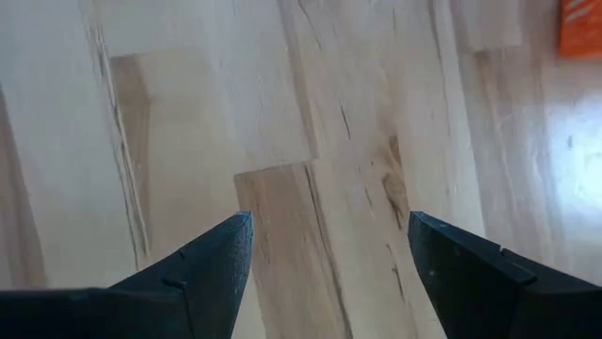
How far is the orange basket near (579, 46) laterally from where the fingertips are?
5.5 inches right

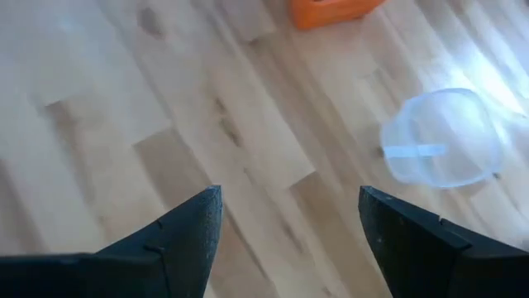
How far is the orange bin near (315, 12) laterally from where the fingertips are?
1.3 inches right

